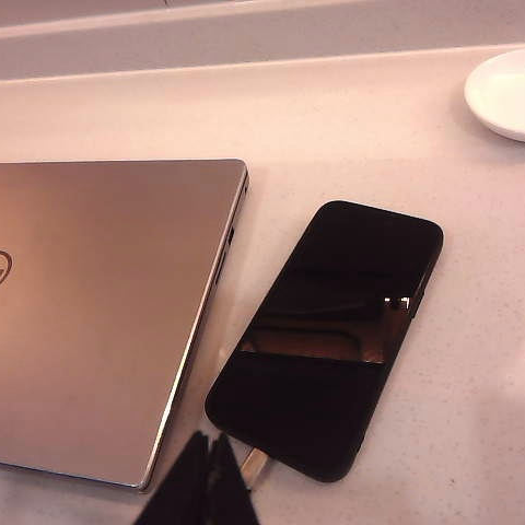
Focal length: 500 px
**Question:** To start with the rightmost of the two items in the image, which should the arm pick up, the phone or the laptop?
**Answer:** the phone

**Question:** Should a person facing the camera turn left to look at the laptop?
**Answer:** no

